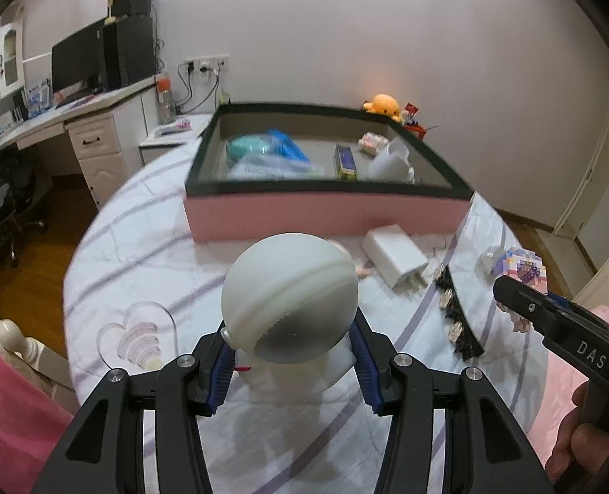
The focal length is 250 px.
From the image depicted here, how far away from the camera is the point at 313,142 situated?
359 mm

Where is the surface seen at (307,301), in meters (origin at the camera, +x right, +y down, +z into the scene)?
(0.001, 0.016, 0.074)

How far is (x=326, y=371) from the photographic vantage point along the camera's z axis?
3.52 inches

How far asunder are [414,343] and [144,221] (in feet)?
0.84

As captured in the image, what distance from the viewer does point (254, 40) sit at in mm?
921

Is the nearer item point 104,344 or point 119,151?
point 104,344

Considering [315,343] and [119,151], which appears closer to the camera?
[315,343]

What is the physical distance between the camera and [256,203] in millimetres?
185

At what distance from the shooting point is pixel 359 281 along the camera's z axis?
0.20 metres

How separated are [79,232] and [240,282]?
1644 millimetres

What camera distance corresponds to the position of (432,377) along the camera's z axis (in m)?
0.07

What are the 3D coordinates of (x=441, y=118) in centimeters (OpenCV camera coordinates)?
(85.3, -78.8, 122.5)

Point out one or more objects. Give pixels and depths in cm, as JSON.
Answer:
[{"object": "pink storage box", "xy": [326, 216], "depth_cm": 20.7}, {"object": "striped bed", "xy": [148, 241], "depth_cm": 19.0}]

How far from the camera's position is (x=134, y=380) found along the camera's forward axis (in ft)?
0.21

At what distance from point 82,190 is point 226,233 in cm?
201.3

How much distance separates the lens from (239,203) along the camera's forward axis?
0.18 meters

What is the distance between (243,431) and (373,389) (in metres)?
0.09
